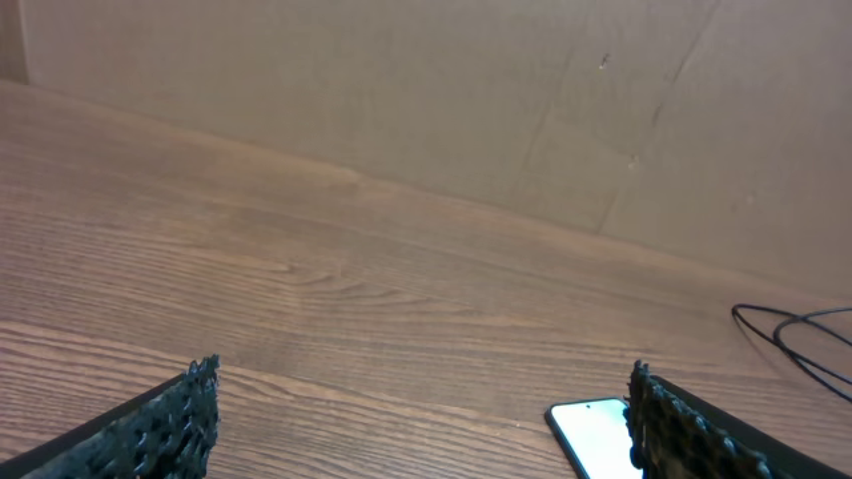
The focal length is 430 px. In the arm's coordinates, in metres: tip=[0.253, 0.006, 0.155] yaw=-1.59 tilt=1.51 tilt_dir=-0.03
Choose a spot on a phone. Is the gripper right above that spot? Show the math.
Phone: pixel (587, 423)
Going straight down, the gripper lands: below the picture
Offset right in the picture ≈ 0.170 m
Offset up in the picture ≈ 0.144 m
Picture right, in the arm's axes = (cos(yaw), sin(yaw)) = (cos(-1.59), sin(-1.59)) = (-0.019, -1.000)
Picture up, in the arm's axes = (-sin(yaw), cos(yaw)) = (1.000, -0.019)
Move = offset right × picture right + offset up × picture up = 0.170 × (-0.019, -1.000) + 0.144 × (1.000, -0.019) = (0.141, -0.173) m
Goal = tip + move = (0.253, 0.006) + (0.141, -0.173) = (0.394, -0.167) m
Distance to move = √(0.141² + (-0.173)²) = 0.223 m
Lined up (within 0.02 m)? 0.223 ≥ 0.02, so no
